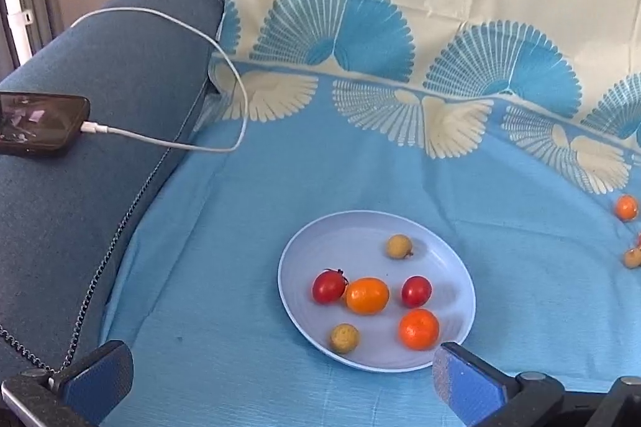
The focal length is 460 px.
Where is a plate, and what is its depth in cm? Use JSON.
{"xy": [345, 241], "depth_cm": 48.1}
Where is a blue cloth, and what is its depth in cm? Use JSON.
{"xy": [231, 389], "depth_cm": 36.6}
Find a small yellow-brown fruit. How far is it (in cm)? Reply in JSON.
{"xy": [345, 336], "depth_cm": 38.4}
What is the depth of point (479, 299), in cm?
45.0
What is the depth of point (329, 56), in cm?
69.3
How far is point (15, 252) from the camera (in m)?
0.286
